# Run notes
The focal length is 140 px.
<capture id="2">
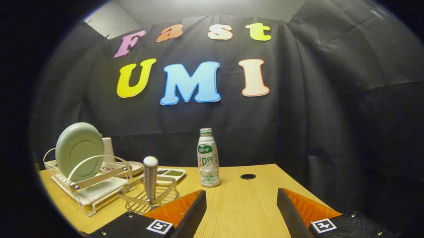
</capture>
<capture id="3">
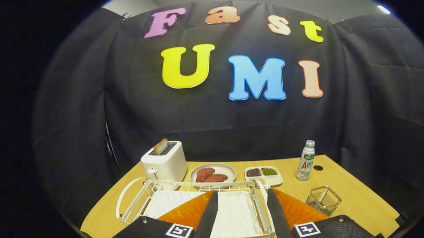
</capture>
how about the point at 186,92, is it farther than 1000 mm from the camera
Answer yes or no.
No
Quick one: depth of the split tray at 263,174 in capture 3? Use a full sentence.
The z-distance from the camera to the split tray at 263,174 in capture 3 is 539 mm.
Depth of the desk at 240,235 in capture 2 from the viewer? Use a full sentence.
The desk at 240,235 in capture 2 sits 133 mm from the camera.
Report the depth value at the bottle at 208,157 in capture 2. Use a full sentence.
The distance between the lens and the bottle at 208,157 in capture 2 is 391 mm.
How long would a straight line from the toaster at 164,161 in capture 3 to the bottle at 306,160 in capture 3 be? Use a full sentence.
A straight line from the toaster at 164,161 in capture 3 to the bottle at 306,160 in capture 3 would be 524 mm long.
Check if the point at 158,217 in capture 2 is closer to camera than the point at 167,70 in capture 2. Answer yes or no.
Yes
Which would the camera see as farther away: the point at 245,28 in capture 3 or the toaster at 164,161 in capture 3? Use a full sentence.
Comparing the toaster at 164,161 in capture 3 and the point at 245,28 in capture 3, the more distant object is the point at 245,28 in capture 3.
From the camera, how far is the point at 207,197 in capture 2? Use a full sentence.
The camera sees the point at 207,197 in capture 2 at a depth of 292 mm.
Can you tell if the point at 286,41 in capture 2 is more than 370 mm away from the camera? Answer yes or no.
Yes
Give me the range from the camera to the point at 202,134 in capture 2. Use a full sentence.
The point at 202,134 in capture 2 lies at roughly 420 mm from the camera.
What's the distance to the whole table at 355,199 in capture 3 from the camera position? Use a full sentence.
The whole table at 355,199 in capture 3 has a depth from the camera of 227 mm.
